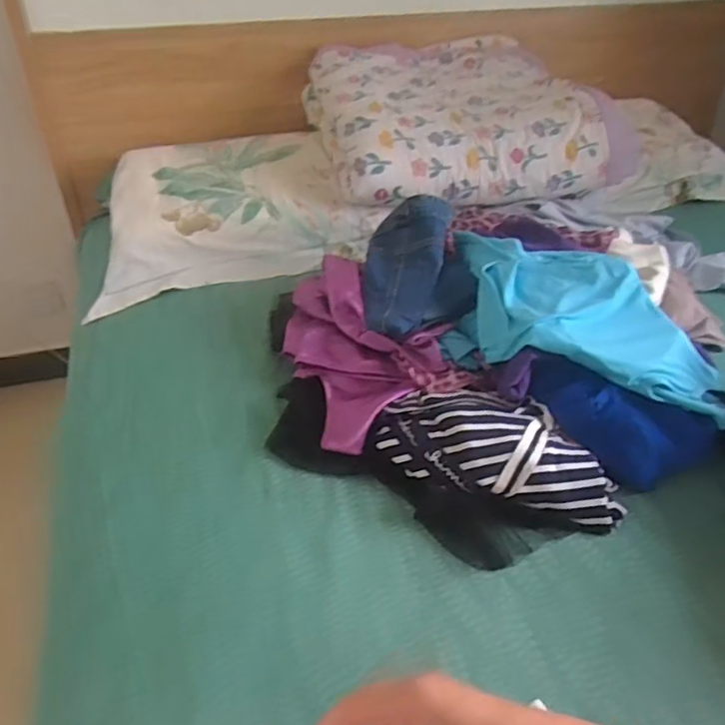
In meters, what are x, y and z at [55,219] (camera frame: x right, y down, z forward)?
(-0.712, -0.332, 1.430)

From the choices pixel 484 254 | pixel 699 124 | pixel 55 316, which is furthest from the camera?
pixel 699 124

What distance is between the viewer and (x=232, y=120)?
4.336ft

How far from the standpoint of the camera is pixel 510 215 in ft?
3.398

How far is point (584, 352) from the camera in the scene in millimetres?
690

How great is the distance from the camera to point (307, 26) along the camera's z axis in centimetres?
129.6

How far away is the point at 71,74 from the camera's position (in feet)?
4.053

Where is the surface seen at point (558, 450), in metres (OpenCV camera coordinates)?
(0.211, 0.095, 0.664)

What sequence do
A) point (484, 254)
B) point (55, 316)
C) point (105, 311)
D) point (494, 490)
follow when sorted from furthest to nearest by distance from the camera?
point (55, 316) > point (105, 311) > point (484, 254) > point (494, 490)

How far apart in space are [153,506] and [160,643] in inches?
6.30

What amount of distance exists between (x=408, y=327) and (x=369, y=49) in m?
0.783

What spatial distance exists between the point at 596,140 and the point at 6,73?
1.176 metres

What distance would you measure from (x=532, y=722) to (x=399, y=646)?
245 mm

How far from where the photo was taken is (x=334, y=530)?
655 millimetres

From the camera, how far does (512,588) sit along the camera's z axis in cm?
60.2

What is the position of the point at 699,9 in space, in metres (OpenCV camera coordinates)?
(0.883, -0.925, 1.617)

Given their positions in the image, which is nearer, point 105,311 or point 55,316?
point 105,311

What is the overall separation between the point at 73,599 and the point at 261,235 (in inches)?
26.41

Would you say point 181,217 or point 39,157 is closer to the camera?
point 181,217

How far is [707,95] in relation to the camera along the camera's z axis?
1.688m

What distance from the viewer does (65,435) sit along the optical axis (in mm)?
820

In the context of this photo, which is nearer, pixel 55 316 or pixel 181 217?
pixel 181 217

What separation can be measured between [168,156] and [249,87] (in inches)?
9.23
